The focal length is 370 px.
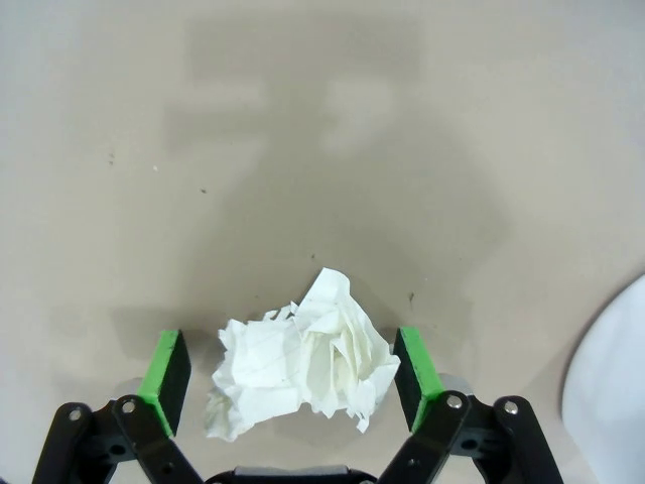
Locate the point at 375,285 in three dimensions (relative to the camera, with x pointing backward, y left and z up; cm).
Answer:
(-14.0, -2.0, -1.3)

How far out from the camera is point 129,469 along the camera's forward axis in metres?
0.182

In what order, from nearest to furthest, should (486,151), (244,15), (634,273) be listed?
(244,15) → (486,151) → (634,273)

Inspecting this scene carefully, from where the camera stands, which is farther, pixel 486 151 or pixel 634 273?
pixel 634 273

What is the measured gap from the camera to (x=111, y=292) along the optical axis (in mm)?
134

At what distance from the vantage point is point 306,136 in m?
0.116

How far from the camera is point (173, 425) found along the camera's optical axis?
0.104 m

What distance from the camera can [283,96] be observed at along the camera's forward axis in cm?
11.1

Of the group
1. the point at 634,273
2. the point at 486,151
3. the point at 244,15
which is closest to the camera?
the point at 244,15

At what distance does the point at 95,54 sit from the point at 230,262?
9.3cm

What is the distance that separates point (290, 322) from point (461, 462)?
159mm

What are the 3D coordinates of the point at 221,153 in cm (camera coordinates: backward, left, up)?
(-11.6, 3.4, 3.2)

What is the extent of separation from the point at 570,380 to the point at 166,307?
0.212m

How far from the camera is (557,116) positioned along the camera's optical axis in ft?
0.384

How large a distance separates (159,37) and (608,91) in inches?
7.00

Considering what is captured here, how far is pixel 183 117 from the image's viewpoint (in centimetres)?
11.0

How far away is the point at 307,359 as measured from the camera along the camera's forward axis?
0.121 metres

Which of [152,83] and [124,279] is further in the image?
[124,279]

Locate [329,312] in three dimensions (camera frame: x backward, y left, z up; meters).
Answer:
(-0.129, -0.002, -0.022)

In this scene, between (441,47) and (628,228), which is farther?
(628,228)

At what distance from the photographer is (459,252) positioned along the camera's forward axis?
13.6 cm

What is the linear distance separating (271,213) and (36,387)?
0.576ft

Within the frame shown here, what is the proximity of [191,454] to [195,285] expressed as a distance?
0.111 metres
